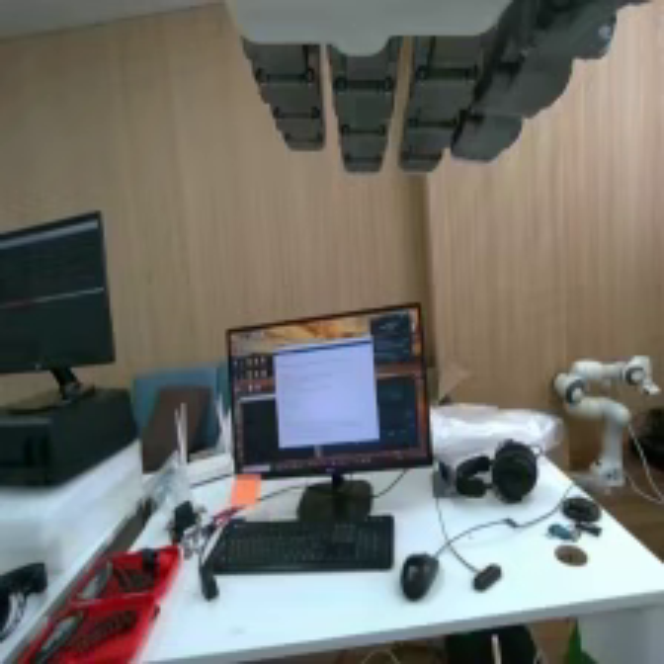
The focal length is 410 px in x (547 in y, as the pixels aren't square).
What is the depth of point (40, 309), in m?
1.16
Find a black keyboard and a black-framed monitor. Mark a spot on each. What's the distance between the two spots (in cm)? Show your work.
Black keyboard: at (244, 546), depth ≈ 96.0 cm
Black-framed monitor: at (339, 395), depth ≈ 106.9 cm
Gap in the image plane ≈ 34.3 cm
Depth gap = 106.9 - 96.0 = 10.9 cm
Distance = √(gap in the image plane² + depth gap²) = √(34.3² + 10.9²) = 36.0 cm
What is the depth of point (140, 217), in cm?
265.9
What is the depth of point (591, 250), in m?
2.49
